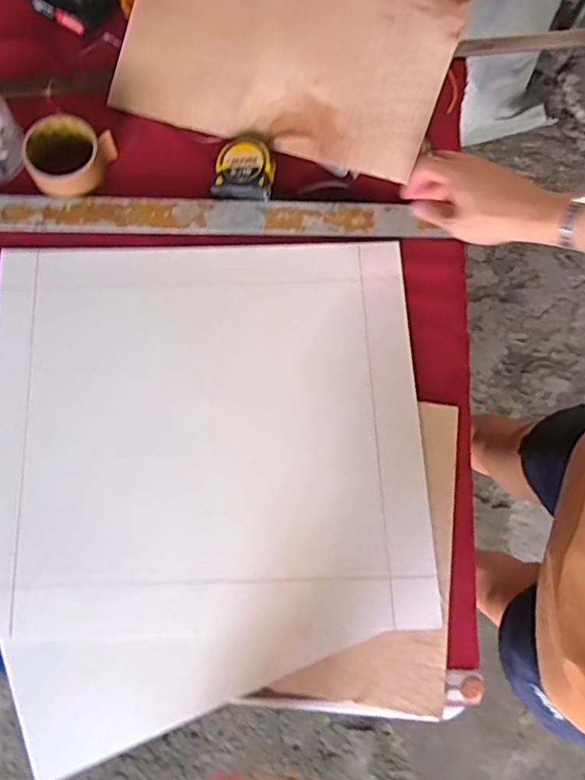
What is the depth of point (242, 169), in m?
0.645
